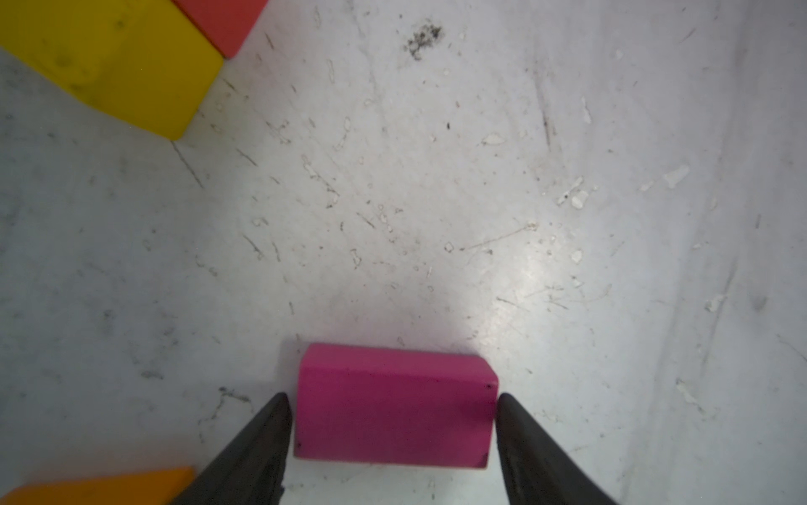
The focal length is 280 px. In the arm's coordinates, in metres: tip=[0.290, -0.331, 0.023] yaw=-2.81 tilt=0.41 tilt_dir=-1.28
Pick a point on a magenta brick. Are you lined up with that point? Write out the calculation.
Magenta brick: pixel (393, 415)
Going straight down, the gripper lands at: (393, 413)
Gap right in the picture ≈ 0.000 m
Gap up in the picture ≈ 0.004 m
Picture right, in the arm's axes = (cos(yaw), sin(yaw)) = (cos(-2.81), sin(-2.81)) = (-0.946, -0.326)
Picture up, in the arm's axes = (-sin(yaw), cos(yaw)) = (0.326, -0.946)
Move = gap right × picture right + gap up × picture up = 0.000 × (-0.946, -0.326) + 0.004 × (0.326, -0.946) = (0.001, -0.004) m
Target = tip + move = (0.290, -0.331) + (0.001, -0.004) = (0.291, -0.335) m
Distance to move = √(0.001² + (-0.004)²) = 0.004 m
Lined up (within 0.02 m)? 0.004 < 0.02, so yes
